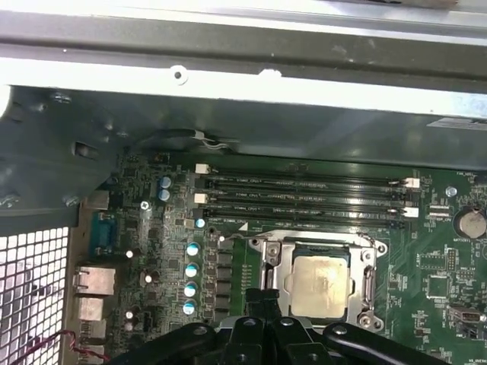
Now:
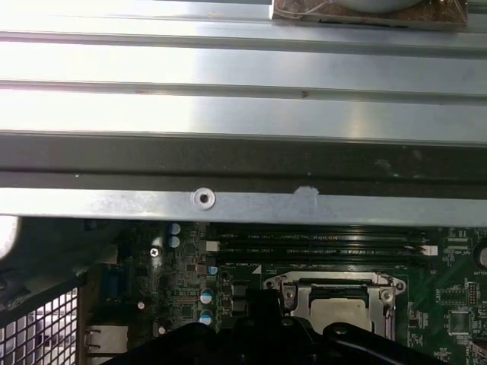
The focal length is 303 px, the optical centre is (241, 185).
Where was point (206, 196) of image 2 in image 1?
[180, 73]
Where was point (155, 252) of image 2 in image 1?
[145, 205]
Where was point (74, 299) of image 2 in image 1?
[65, 237]
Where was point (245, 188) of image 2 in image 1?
[215, 67]
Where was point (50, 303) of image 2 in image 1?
[41, 233]
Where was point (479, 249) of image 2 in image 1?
[460, 216]
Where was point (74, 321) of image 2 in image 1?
[63, 258]
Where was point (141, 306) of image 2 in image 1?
[130, 255]
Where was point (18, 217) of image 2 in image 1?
[11, 86]
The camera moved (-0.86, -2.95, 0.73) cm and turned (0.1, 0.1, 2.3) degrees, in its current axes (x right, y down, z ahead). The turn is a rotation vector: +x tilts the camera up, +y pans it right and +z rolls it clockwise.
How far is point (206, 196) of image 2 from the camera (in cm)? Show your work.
In image 1: (180, 73)
Lens distortion: small
Without the rotation = (180, 73) rotated by (-0.1, -0.1, -2.3) degrees = (175, 76)
Shift in y = 76 - 196 = -120 px
Pixels from centre = 76 - 185 = -109 px
Depth = (focal length * move down - pixels from centre * move ahead) / shift = (303 * (-2.95) - (-109) * 0.73) / (-120) = (-893.85 - (-79.57)) / (-120) = -814.28 / (-120) = 6.8 cm
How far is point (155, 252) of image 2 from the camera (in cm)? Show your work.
In image 1: (145, 205)
Lens distortion: small
Without the rotation = (145, 205) rotated by (-0.1, -0.1, -2.3) degrees = (145, 209)
Shift in y = 209 - 252 = -43 px
Pixels from centre = 209 - 185 = 24 px
Depth = (focal length * move down - pixels from centre * move ahead) / shift = (303 * (-2.95) - 24 * 0.73) / (-43) = (-893.85 - 17.52) / (-43) = -911.37 / (-43) = 21.2 cm
